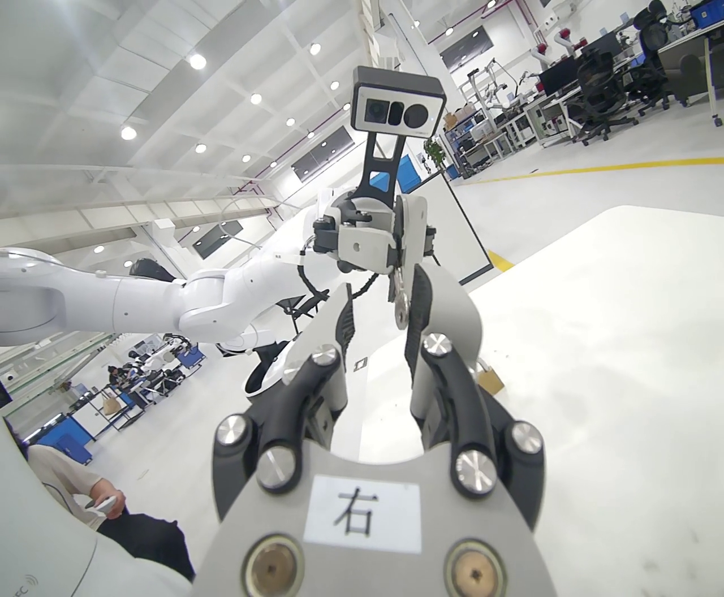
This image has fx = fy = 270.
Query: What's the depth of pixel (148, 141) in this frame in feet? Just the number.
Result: 14
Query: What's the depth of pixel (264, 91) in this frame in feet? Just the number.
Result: 16
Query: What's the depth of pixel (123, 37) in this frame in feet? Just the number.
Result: 9
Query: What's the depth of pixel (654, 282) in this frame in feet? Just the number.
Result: 1
